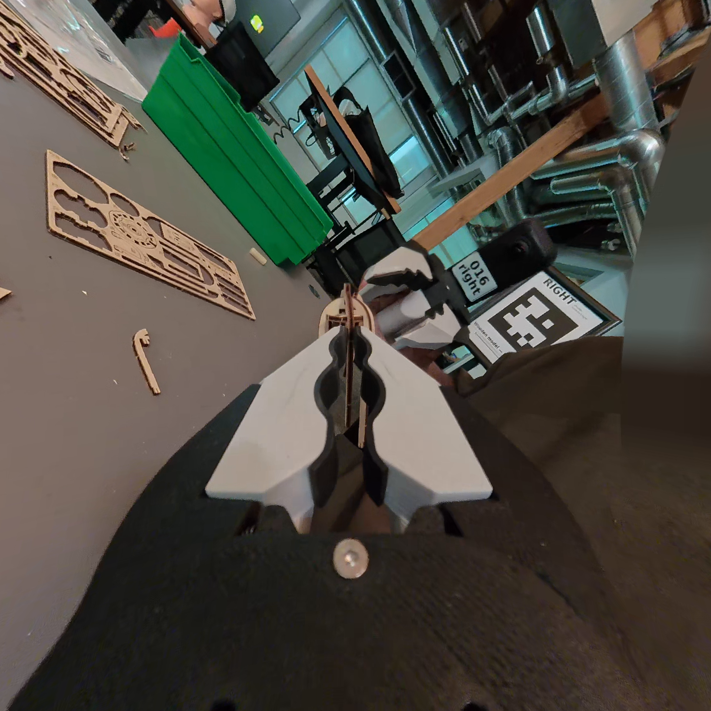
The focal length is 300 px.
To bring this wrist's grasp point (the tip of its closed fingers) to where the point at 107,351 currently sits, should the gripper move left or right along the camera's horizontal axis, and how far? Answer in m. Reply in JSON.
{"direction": "left", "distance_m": 0.134}

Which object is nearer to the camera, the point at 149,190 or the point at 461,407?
the point at 461,407

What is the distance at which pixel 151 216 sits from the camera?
0.27 meters

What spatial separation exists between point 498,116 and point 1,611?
4.71 metres

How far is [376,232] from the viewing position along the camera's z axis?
2406mm

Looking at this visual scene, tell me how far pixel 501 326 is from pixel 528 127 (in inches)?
148.91

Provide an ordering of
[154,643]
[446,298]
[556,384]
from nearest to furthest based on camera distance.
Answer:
1. [154,643]
2. [446,298]
3. [556,384]

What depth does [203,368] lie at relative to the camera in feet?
0.70

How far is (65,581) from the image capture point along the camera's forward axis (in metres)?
0.10

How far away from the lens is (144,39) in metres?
2.24

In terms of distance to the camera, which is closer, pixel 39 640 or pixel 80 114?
pixel 39 640

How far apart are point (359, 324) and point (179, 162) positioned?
16.60 inches

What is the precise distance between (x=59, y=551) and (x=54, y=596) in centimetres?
1.3

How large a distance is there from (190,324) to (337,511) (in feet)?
0.59

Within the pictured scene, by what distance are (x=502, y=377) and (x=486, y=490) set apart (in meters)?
0.32

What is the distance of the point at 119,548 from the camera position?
5.5 centimetres

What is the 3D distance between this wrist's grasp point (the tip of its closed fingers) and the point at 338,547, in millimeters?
112

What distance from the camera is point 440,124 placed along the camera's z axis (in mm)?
4951

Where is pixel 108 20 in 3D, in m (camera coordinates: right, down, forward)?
(-1.720, -2.332, 2.079)

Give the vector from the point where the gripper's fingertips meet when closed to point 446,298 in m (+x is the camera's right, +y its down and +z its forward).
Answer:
(0.077, -0.034, 0.102)

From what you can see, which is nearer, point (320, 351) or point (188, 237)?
point (320, 351)

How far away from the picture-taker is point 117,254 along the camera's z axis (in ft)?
0.67

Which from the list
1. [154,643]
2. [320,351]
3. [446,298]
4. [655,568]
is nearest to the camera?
[154,643]

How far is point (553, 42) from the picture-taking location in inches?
82.99

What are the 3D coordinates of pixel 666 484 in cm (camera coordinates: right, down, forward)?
(17.8, 7.4, 17.1)

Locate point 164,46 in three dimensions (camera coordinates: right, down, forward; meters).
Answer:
(-1.447, -2.341, 2.257)

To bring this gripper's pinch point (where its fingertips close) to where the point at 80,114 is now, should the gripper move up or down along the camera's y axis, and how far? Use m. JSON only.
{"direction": "up", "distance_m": 0.199}
